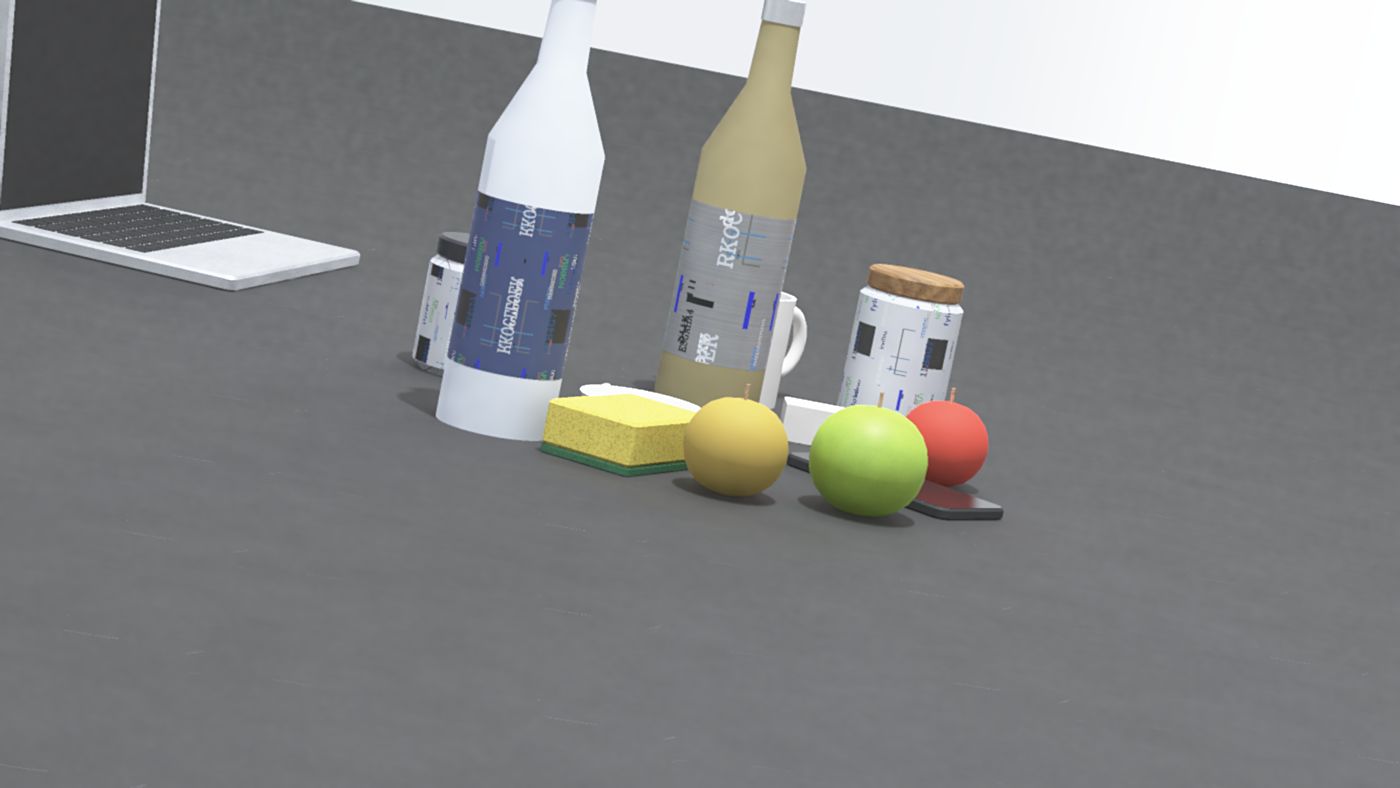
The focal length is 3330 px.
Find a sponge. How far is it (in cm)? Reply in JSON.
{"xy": [617, 433], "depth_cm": 207.9}
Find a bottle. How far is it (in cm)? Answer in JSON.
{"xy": [739, 230], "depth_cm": 233.9}
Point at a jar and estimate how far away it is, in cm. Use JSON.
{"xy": [902, 339], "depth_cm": 237.6}
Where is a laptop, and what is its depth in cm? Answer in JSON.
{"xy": [101, 154], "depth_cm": 273.5}
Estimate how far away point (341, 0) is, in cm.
662.0
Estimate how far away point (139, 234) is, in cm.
263.3
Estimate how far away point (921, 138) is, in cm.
593.6
